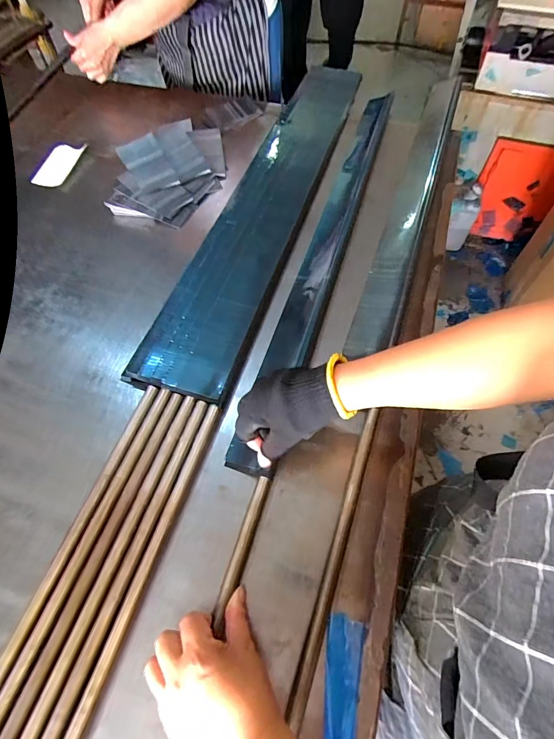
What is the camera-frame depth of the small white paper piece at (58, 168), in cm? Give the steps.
Opposite edges: (31, 183), (86, 145)
Actual size parallel to the image plane ≈ 13.4 cm
Size in the image = sqrt((86 - 31)^2 + (183 - 145)^2) = 67 px
Focal length ≈ 380 px
Depth = focal length * actual size / size in the image = 380 * 13.4 / 67 = 76.0 cm
